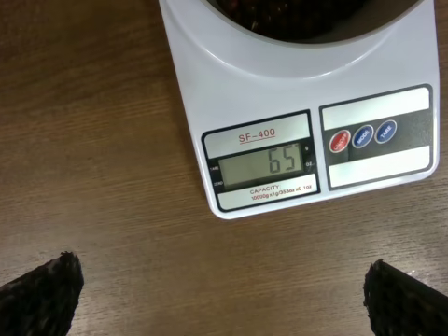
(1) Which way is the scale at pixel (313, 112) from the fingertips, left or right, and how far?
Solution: right: 2.0 in
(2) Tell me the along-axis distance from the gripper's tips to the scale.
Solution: around 4.3 in
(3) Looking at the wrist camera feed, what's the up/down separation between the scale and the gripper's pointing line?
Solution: up: 0.9 in
